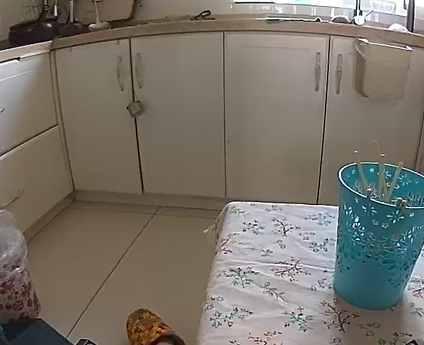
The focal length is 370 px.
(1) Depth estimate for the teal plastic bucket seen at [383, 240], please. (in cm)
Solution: 36.7 centimetres
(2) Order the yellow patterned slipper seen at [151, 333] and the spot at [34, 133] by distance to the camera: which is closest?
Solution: The yellow patterned slipper seen at [151, 333]
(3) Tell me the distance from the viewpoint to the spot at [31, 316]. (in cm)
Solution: 96.5 centimetres
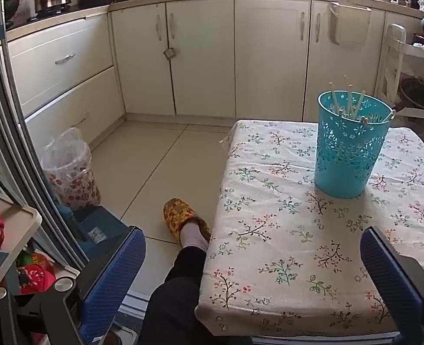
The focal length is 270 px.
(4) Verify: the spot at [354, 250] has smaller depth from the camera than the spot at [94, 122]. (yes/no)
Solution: Yes
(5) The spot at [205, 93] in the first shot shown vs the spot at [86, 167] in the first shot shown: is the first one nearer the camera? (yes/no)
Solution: Yes
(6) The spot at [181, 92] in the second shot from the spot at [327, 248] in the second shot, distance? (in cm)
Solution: 128.8 centimetres
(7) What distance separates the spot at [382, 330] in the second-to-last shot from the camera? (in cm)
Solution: 37.6 centimetres
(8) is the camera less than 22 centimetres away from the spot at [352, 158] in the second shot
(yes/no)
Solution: No
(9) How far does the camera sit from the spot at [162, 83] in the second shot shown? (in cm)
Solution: 145.2 centimetres
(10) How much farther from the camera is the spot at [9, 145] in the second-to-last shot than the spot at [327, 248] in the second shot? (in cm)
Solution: 89.5 centimetres
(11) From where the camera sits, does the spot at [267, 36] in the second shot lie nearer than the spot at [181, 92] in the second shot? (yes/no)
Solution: Yes
